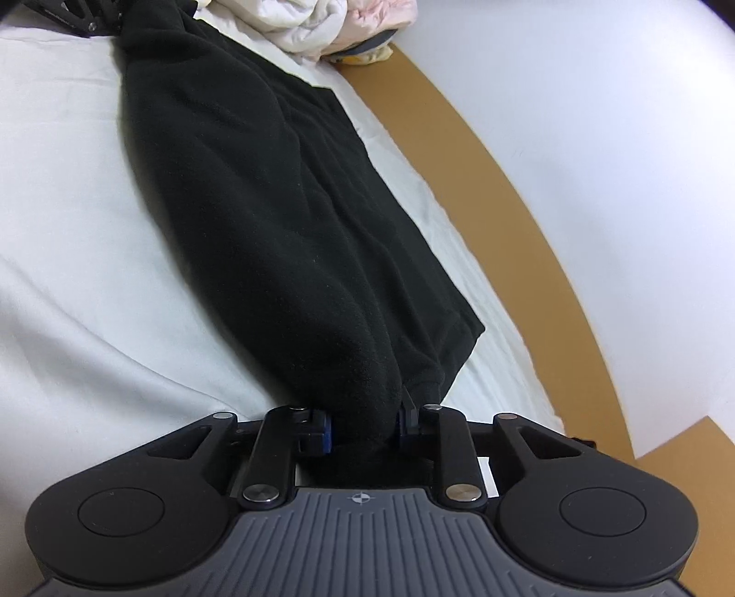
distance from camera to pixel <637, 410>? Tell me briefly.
About 70.2 cm from the camera.
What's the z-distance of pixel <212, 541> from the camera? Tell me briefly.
Looks like 3.9 cm.
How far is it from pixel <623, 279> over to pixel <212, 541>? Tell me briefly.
My estimate is 90.7 cm.
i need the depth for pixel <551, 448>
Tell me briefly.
7.3 cm or so.
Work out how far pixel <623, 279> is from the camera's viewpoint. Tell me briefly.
Roughly 67.9 cm.
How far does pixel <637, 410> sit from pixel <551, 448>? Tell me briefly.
94.8 cm or so.
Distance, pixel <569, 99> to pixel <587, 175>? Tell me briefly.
Estimated: 20.7 cm.
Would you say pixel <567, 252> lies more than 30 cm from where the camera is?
yes
